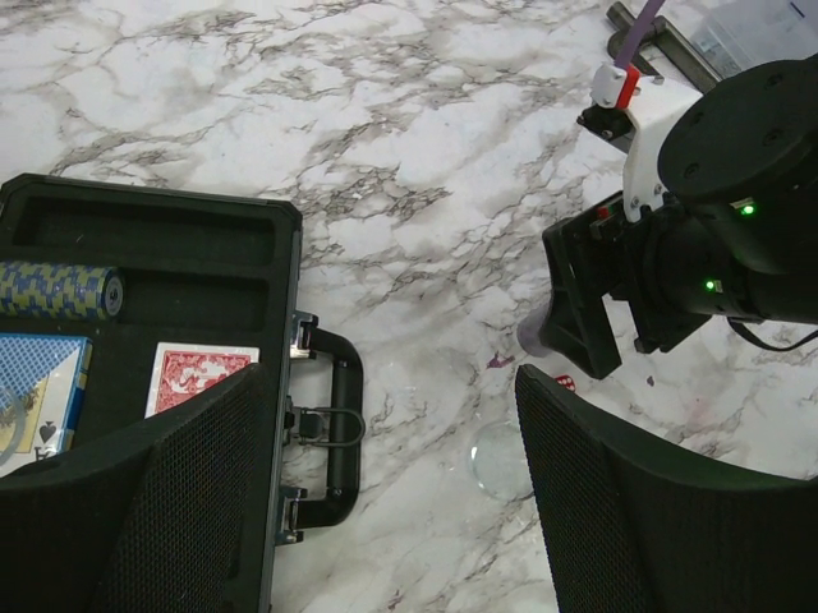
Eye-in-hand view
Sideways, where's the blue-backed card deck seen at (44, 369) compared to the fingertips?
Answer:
With respect to the gripper tips, the lateral displacement of the blue-backed card deck seen at (44, 369) is 0.222 m to the left.
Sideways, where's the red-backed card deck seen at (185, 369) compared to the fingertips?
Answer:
With respect to the gripper tips, the lateral displacement of the red-backed card deck seen at (185, 369) is 0.141 m to the left.
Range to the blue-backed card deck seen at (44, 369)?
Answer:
Along the camera's viewing axis, the blue-backed card deck seen at (44, 369) is 0.307 m out.
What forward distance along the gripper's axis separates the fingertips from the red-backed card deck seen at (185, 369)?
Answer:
Counting only the direction the gripper points, the red-backed card deck seen at (185, 369) is ahead of the jaw tips by 0.099 m.
